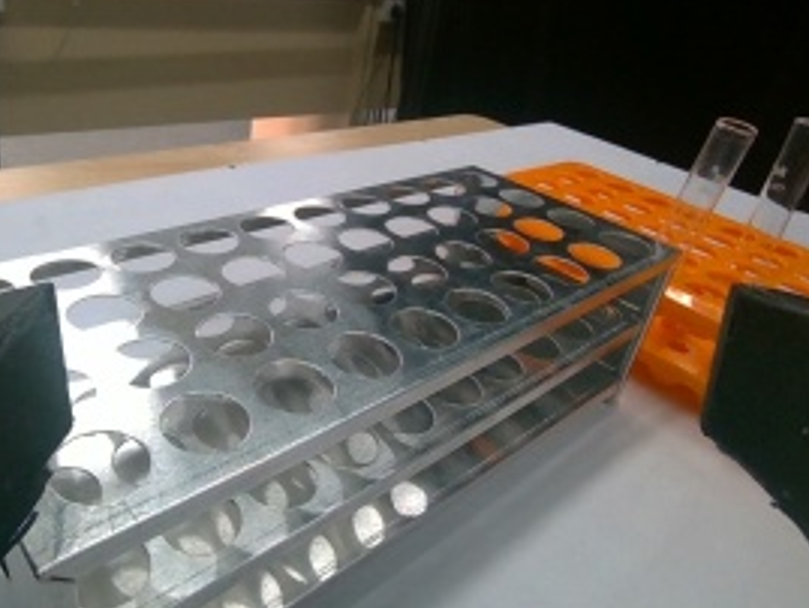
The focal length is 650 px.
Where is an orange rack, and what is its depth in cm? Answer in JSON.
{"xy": [735, 254], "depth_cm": 31.5}
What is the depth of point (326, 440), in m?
0.14
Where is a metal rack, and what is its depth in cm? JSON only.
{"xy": [314, 341], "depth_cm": 16.6}
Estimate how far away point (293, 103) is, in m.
1.92
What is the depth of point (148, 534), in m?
0.12
